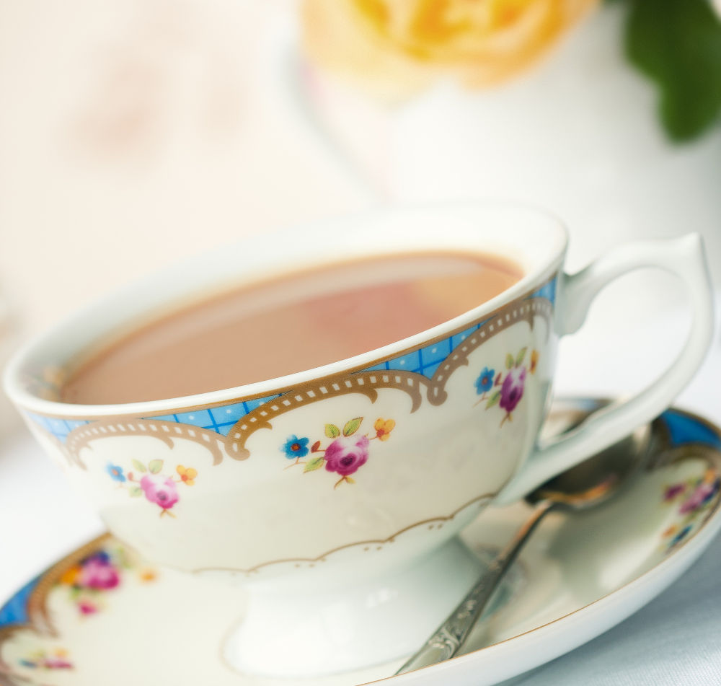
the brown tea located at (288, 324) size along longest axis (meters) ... 0.08
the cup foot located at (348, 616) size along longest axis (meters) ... 0.04
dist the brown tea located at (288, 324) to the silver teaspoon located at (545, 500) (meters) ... 0.06
